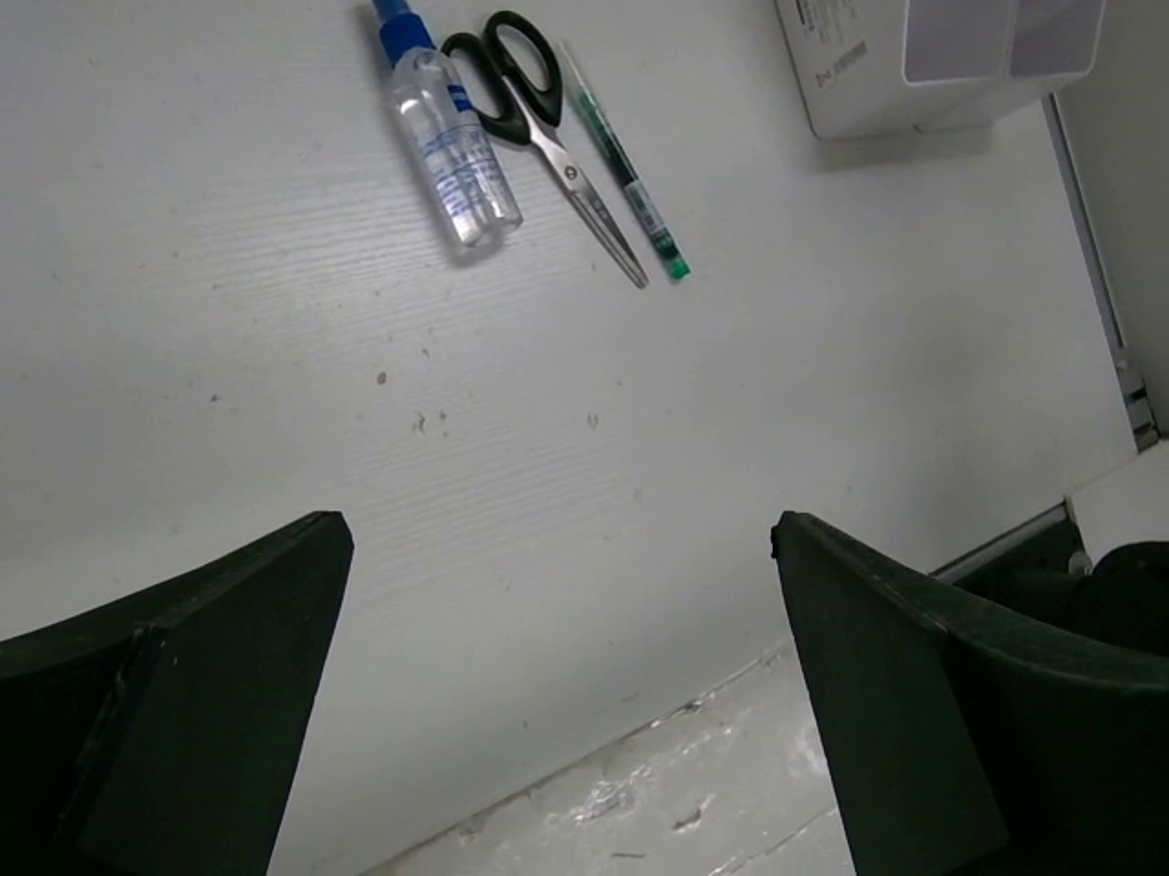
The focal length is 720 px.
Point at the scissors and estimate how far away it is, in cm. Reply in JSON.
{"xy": [530, 110], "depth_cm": 37.2}
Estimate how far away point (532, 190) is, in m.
0.372
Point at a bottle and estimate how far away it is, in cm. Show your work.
Position in the image: (435, 117)
Edges: (405, 136), (471, 106)
Apparent size = √((471 - 405)² + (136 - 106)²) = 72 px
True size ≈ 3.5 cm
Depth = focal length × true size / apparent size = 720 × 3.5 / 72 = 35.0 cm
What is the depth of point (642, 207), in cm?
39.2
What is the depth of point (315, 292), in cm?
32.1
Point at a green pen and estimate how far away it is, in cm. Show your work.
Position in the image: (581, 95)
Edges: (568, 70), (682, 278)
Apparent size = √((682 - 568)² + (278 - 70)²) = 237 px
True size ≈ 12.8 cm
Depth = focal length × true size / apparent size = 720 × 12.8 / 237 = 38.9 cm
